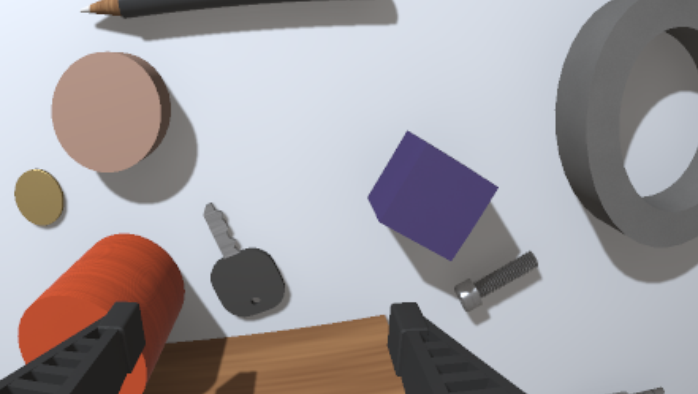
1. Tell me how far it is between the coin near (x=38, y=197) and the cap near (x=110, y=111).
2 inches.
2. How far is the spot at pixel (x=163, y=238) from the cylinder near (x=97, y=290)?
2 inches.
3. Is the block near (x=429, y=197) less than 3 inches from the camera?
No.
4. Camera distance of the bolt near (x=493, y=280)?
7 inches.
